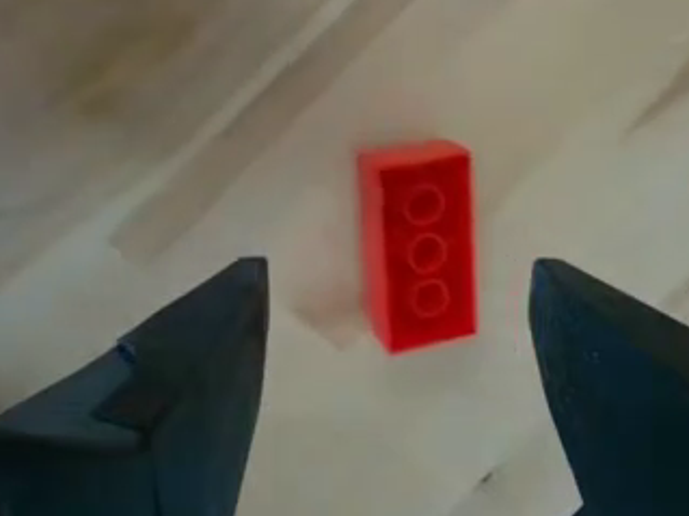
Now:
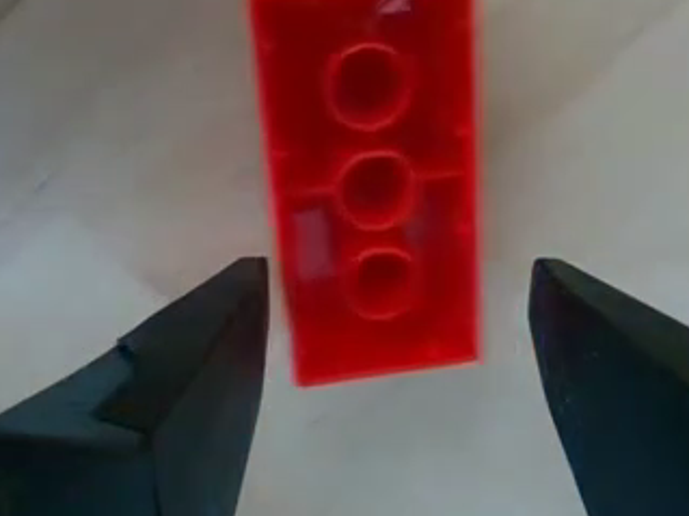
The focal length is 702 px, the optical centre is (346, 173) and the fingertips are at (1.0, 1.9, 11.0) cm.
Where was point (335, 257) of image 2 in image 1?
[406, 286]
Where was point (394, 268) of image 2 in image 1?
[435, 290]
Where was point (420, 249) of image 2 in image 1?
[447, 279]
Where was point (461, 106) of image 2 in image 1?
[467, 210]
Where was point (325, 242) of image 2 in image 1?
[401, 280]
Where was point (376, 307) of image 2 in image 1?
[427, 310]
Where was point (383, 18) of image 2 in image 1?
[434, 173]
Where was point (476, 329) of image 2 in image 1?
[474, 317]
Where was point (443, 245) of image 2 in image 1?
[458, 276]
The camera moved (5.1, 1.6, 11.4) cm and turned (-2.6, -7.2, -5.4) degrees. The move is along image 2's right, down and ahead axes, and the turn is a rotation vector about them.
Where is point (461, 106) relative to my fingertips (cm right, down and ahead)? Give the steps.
Same point in image 1: (467, 210)
Lens distortion: small
With the camera's turn undone = (467, 210) rotated by (2.6, 7.2, 5.4) degrees = (557, 195)
Disparity in x = 557 - 461 = 96 px
Pixels from centre = 557 - 346 = 211 px
Depth = (focal length * move right - pixels from centre * move ahead) / disparity = (702 * 5.1 - 211 * 11.4) / 96 = (3580.2 - 2405.4) / 96 = 1174.8 / 96 = 12.2 cm
Right of the camera = (x - centre x) * depth / focal length = (461 - 346) * 12.2 / 702 = 2.0 cm
Down from the camera = (y - centre y) * depth / focal length = (106 - 173) * 12.2 / 702 = -1.2 cm
From the fingertips = (right, down, depth) - fingertips = (2.0, -1.2, 12.2) - (1.0, 1.9, 11.0) = (1.0, -3.1, 1.2) cm
Between the fingers? no
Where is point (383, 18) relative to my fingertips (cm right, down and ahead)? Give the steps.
Same point in image 1: (434, 173)
Lens distortion: small
With the camera's turn undone = (434, 173) rotated by (2.6, 7.2, 5.4) degrees = (527, 153)
Disparity in x = 527 - 383 = 144 px
Pixels from centre = 527 - 346 = 181 px
Depth = (focal length * move right - pixels from centre * move ahead) / disparity = (702 * 5.1 - 181 * 11.4) / 144 = (3580.2 - 2063.4) / 144 = 1516.8 / 144 = 10.5 cm
Right of the camera = (x - centre x) * depth / focal length = (383 - 346) * 10.5 / 702 = 0.6 cm
Down from the camera = (y - centre y) * depth / focal length = (18 - 173) * 10.5 / 702 = -2.3 cm
From the fingertips = (right, down, depth) - fingertips = (0.6, -2.3, 10.5) - (1.0, 1.9, 11.0) = (-0.4, -4.2, -0.5) cm
Between the fingers? no
